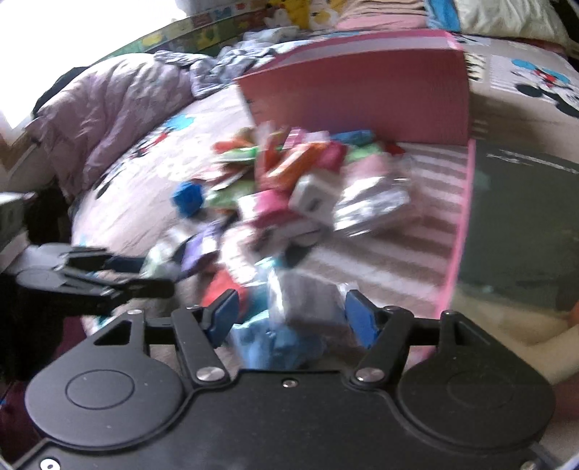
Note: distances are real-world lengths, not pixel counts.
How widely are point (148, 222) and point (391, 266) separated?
0.313 meters

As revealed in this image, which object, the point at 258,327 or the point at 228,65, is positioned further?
the point at 228,65

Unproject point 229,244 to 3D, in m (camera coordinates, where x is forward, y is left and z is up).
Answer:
(0.223, 0.051, -0.009)

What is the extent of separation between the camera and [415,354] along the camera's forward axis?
12.1 cm

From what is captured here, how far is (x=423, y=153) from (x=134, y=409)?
29.2 cm

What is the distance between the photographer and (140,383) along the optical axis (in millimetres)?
47

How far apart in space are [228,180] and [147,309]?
15.3 centimetres

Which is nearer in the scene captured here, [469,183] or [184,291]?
[469,183]

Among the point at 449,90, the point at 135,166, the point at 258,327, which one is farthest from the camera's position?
the point at 135,166

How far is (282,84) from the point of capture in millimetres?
278

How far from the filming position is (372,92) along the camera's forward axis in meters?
0.240

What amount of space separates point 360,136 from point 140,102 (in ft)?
2.618

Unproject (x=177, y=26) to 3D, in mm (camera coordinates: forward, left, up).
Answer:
(1091, 646, 1178)

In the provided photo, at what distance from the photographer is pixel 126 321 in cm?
7.5

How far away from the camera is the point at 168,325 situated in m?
0.082

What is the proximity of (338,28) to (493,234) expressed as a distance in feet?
4.937

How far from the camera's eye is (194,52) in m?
1.279

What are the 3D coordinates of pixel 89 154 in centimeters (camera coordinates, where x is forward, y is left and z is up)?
(66.9, 65.6, 25.8)

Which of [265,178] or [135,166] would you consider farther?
[135,166]

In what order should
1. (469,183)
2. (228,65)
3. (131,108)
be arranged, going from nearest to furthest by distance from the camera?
1. (469,183)
2. (131,108)
3. (228,65)

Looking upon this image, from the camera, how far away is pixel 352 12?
1052 millimetres

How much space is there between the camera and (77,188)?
72.3cm

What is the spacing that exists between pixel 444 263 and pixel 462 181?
0.308ft
